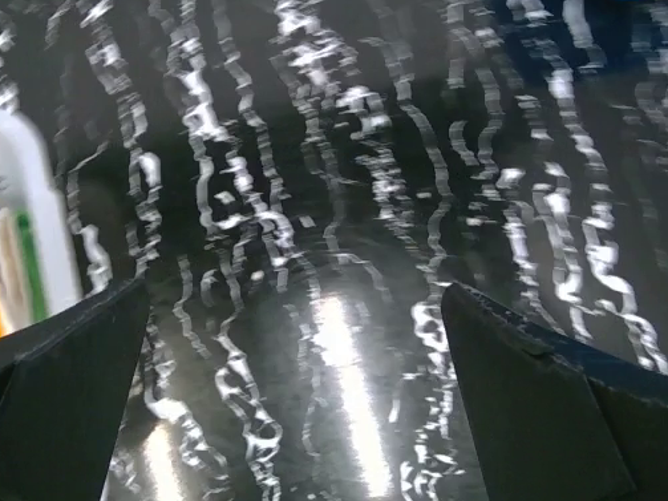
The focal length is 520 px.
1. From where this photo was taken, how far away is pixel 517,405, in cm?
About 10 centimeters.
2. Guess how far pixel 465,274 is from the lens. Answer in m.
0.44 meters.
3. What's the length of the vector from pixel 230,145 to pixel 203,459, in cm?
25 centimeters
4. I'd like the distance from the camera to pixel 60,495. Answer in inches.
The camera is 4 inches from pixel 60,495.
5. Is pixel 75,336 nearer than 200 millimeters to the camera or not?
Yep.
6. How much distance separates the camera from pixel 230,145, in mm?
About 418 millimeters.
